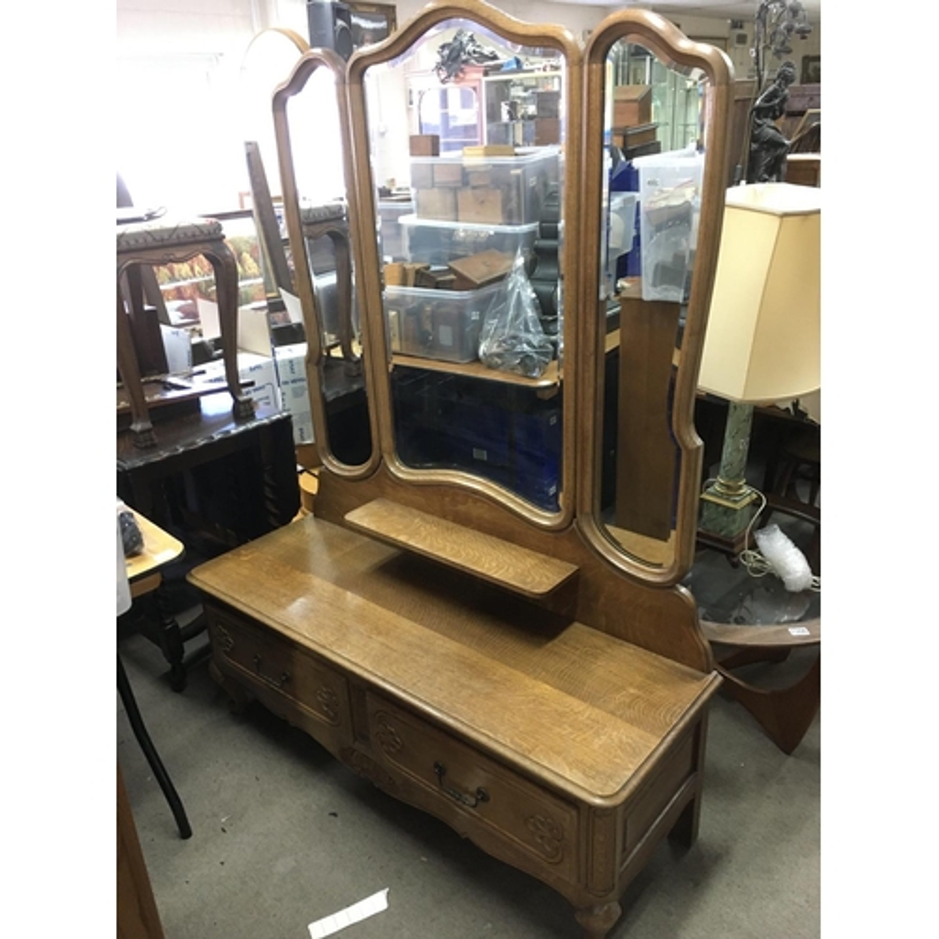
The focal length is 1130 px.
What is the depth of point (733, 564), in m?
2.589
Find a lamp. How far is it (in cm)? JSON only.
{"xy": [759, 333], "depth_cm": 210.7}
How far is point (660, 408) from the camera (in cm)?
202.8
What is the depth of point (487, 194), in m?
2.153
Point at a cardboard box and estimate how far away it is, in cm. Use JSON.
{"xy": [295, 389], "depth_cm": 291.2}
